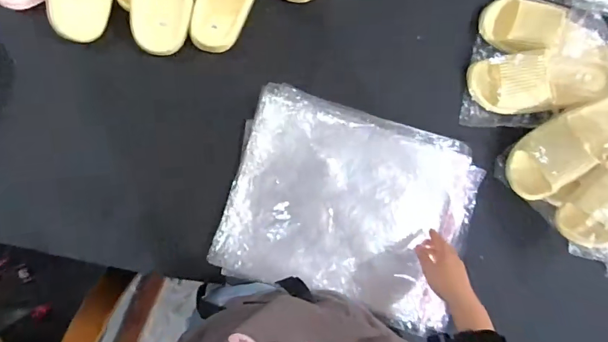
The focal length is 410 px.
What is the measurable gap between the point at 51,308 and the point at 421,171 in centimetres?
93.5

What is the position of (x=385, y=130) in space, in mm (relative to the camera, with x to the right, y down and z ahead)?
(146, -72, 743)

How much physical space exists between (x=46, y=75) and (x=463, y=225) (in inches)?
30.24

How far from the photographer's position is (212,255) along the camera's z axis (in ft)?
2.172

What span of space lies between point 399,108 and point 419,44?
12.6 centimetres

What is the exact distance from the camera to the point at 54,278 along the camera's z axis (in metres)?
1.013

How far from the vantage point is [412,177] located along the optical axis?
0.743 m

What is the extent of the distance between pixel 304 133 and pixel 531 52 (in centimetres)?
42.1

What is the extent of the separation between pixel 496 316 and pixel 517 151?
392 millimetres

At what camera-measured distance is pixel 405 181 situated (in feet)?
2.436

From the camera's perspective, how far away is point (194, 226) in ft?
2.545

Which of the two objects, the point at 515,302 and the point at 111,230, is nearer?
the point at 111,230

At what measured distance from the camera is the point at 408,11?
2.619 ft

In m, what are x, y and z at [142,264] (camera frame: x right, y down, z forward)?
(-0.294, 0.170, 0.748)

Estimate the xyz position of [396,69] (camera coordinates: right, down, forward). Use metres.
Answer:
(0.184, -0.201, 0.830)

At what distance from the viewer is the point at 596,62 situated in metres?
0.749

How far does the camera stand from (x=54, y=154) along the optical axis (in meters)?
0.704

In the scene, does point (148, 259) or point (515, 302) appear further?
point (515, 302)

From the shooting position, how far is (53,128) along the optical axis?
2.306 ft

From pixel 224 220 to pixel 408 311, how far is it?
0.347m
